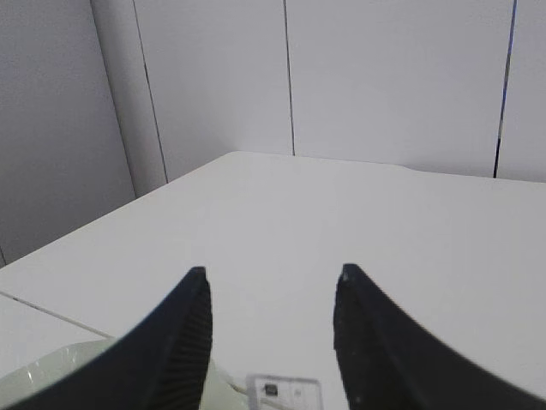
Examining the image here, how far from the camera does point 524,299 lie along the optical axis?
1.399ft

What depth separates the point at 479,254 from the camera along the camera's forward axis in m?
0.507

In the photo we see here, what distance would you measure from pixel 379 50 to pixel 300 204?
12.46 inches

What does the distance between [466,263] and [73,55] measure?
1014 mm

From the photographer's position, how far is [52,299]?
20.16 inches

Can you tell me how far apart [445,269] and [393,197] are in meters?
0.209

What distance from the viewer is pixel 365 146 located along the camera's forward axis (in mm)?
832

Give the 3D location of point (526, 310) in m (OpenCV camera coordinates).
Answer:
(0.244, 0.102, 0.411)

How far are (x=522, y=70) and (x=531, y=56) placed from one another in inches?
0.91

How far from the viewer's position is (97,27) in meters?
1.104

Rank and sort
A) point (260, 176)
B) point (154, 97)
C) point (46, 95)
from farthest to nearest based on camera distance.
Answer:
point (154, 97) → point (46, 95) → point (260, 176)

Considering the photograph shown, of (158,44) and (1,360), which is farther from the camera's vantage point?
(158,44)

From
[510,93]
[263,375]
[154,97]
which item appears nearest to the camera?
[263,375]

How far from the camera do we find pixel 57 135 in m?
1.040

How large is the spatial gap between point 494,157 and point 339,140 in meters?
0.282

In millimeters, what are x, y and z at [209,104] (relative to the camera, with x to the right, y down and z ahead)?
(-153, -243, 1006)

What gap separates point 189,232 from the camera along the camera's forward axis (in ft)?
2.099

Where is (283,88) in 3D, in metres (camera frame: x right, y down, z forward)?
(0.022, -0.245, 0.876)

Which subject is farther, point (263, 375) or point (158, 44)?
point (158, 44)

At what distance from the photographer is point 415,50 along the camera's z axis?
0.713 meters

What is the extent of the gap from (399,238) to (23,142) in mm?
863

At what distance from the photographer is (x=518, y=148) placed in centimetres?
69.2
